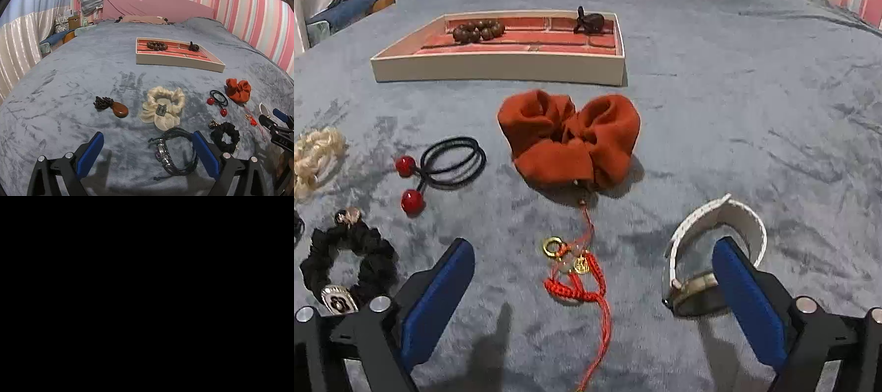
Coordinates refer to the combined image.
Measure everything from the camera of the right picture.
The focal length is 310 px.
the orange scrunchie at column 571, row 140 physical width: 4in
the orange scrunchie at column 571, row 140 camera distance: 8in
